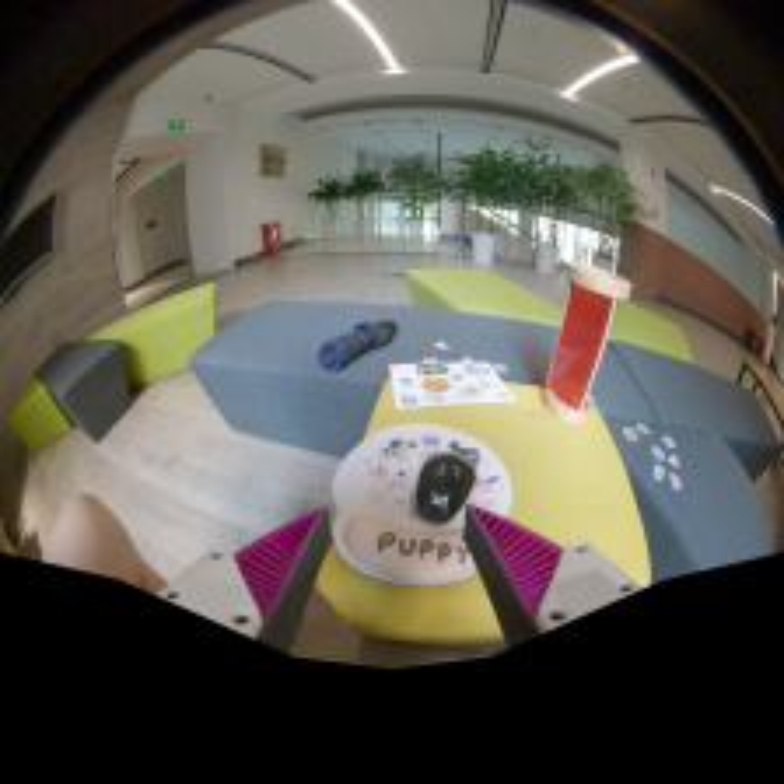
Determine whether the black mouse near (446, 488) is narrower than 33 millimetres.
No
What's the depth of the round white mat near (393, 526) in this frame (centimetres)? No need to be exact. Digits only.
31
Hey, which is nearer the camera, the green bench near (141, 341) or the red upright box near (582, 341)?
red upright box
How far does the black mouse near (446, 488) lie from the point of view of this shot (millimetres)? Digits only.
317
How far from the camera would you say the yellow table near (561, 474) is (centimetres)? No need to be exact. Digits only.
37
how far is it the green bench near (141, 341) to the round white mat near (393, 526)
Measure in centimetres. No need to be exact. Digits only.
161
